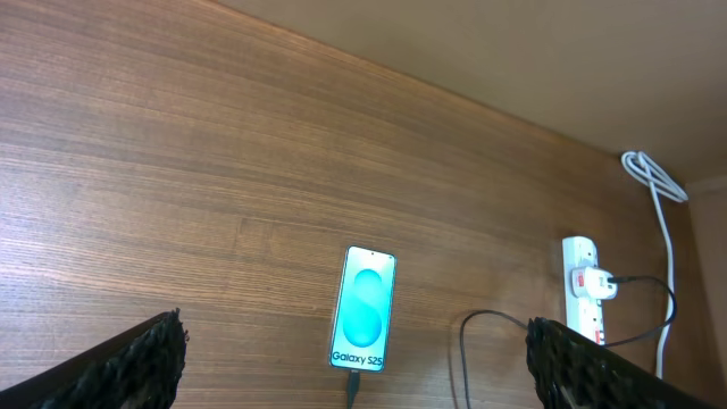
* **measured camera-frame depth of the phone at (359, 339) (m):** 0.449
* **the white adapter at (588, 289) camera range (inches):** 22.4
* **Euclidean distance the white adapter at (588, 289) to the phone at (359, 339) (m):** 0.376
